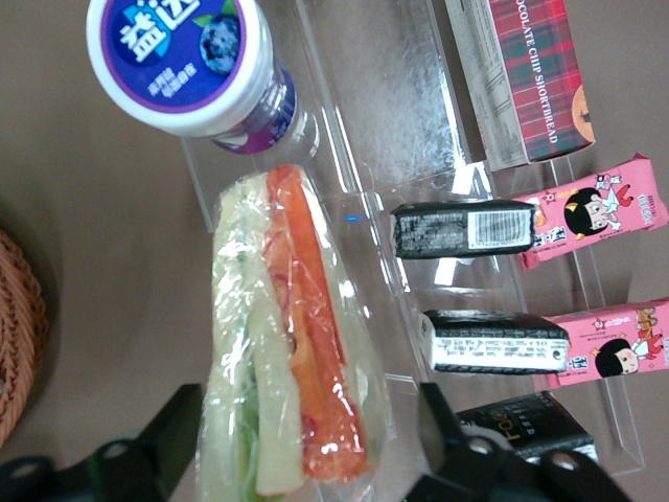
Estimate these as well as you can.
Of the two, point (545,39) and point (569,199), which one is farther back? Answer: point (569,199)
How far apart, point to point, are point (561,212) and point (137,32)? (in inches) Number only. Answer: 10.9
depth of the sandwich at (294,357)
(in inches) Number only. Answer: 5.3
